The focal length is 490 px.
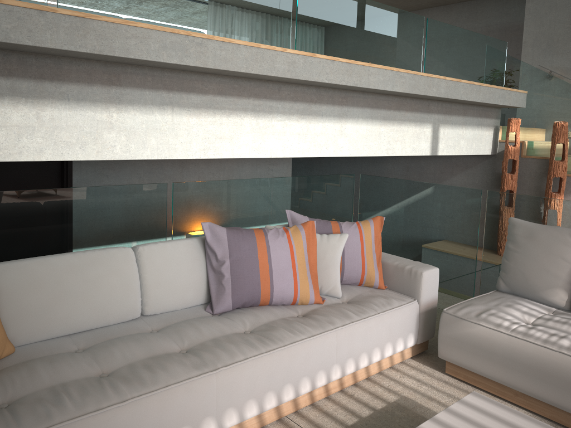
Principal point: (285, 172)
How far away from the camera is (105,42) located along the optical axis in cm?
256

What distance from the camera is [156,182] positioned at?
16.3 ft

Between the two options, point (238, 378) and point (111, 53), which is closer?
point (238, 378)

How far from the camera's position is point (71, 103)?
2.75m

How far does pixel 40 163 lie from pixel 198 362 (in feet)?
9.77

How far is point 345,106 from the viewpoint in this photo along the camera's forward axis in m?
4.22

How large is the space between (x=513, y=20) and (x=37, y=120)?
9.80 meters

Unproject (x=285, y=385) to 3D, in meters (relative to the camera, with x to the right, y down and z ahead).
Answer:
(0.00, 1.02, 2.35)

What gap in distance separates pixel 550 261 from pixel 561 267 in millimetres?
65

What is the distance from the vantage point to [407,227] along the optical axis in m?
4.72

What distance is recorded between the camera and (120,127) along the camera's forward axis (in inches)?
116

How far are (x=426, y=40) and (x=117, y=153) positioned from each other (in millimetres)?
3193

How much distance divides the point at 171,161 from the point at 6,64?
256cm

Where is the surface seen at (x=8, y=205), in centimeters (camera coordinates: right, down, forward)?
(-172, 21, 305)

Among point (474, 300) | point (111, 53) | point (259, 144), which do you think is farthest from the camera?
point (259, 144)

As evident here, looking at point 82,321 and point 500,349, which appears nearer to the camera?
point 82,321

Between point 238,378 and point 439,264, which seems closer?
point 238,378

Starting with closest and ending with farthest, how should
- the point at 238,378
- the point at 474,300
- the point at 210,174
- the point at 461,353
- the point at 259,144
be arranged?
the point at 238,378 < the point at 461,353 < the point at 474,300 < the point at 259,144 < the point at 210,174

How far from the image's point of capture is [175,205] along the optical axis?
12.5 ft

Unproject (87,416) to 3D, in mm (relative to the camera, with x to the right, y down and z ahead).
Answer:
(-700, 864, 1744)

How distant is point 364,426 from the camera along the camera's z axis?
240 cm

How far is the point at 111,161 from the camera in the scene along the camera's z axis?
4.63 meters

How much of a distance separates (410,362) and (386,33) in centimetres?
274
